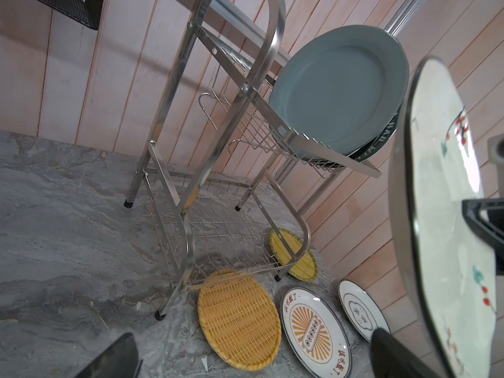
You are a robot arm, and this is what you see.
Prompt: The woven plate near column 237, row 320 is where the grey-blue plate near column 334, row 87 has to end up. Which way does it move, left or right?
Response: left

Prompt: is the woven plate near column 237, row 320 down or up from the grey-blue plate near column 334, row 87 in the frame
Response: down

